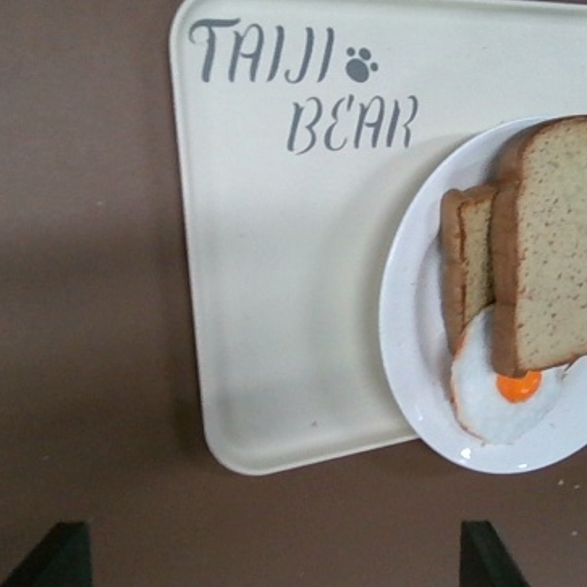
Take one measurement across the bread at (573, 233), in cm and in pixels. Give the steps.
Physical span ≈ 14.2 cm
Edge pixels: (573, 117), (573, 361)
Apparent span = 361 - 117 = 244 px
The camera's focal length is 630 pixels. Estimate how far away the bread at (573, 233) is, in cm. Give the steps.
Distance from the camera = focal length · physical span / apparent span = 630 · 14.2 / 244 = 36.7 cm
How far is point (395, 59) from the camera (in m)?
0.360
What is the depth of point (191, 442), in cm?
34.9
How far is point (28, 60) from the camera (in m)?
0.290
